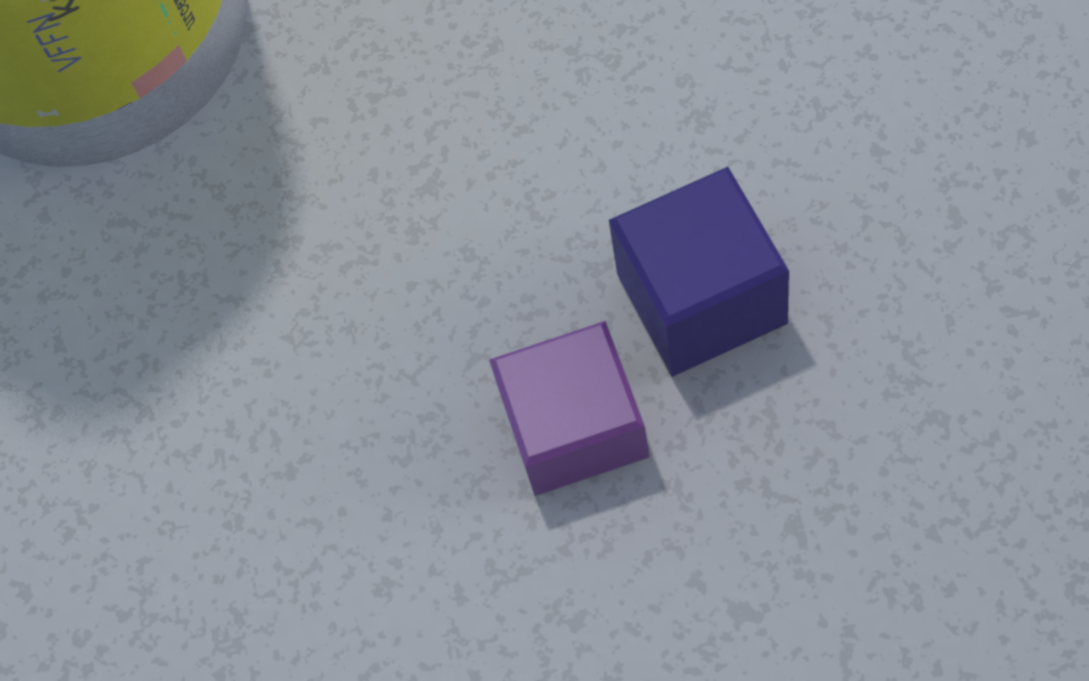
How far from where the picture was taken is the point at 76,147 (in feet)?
1.180

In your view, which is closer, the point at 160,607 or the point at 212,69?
the point at 160,607

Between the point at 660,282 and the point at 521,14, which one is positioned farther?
the point at 521,14

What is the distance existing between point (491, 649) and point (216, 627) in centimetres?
4.9

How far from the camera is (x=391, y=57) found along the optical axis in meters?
0.369

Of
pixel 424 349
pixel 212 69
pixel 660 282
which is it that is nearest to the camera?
pixel 660 282

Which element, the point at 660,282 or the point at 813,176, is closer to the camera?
the point at 660,282

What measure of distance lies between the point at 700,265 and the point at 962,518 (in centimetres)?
6.2

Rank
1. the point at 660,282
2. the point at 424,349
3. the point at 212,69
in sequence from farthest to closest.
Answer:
the point at 212,69
the point at 424,349
the point at 660,282

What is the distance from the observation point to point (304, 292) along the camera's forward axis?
34.8cm

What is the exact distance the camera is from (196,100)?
0.365 metres

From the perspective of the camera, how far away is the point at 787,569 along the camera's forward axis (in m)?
0.315

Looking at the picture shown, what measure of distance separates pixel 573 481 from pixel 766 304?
0.046 m

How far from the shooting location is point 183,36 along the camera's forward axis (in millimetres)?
350

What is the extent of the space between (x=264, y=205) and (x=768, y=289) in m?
0.102

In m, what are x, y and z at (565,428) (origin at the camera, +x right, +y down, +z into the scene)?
(0.004, 0.015, 0.313)

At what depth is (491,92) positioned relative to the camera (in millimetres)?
363

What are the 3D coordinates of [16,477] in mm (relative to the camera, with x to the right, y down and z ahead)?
(-96, 25, 338)

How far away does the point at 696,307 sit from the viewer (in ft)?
1.027

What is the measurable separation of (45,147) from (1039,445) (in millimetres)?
195

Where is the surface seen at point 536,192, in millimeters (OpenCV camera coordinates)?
(-2, -28, 352)

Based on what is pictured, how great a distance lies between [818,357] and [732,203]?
3.3 centimetres

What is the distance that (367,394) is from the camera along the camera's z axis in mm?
338
